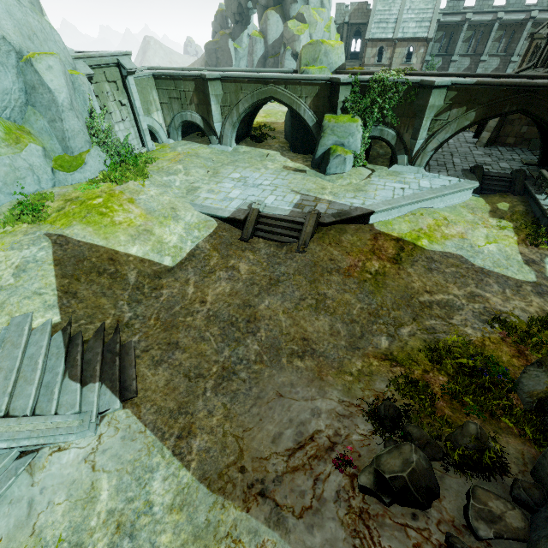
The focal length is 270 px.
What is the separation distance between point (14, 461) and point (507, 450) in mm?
11074

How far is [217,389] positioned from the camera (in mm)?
8414

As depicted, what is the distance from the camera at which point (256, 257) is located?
12.8 meters

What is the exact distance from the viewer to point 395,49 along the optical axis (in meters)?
38.7

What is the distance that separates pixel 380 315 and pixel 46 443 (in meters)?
10.9

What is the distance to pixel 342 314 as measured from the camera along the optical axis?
35.4 feet

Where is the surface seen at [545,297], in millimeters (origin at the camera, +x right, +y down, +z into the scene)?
(11158, 969, 11281)

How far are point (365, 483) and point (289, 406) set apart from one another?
109 inches

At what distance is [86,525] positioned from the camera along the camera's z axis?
5.68 m

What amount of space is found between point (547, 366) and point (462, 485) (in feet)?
15.7

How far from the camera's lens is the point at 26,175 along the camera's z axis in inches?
522

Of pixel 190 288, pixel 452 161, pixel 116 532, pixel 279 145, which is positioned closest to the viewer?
pixel 116 532

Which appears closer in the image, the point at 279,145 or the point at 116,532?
the point at 116,532

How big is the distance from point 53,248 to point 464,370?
15.1 metres

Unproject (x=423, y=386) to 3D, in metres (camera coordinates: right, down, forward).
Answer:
(4.17, 3.14, 7.64)

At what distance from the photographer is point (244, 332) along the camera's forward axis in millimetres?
9891

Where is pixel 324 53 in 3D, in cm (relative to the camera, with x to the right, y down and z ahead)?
(344, -1516, 1884)

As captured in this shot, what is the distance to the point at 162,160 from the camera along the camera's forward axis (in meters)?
20.2

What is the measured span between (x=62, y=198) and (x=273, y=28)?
150 feet

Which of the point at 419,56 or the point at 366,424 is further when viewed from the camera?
the point at 419,56

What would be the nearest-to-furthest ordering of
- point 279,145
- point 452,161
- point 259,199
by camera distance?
point 259,199
point 452,161
point 279,145

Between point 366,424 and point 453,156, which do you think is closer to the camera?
point 366,424

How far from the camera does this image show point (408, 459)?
525cm
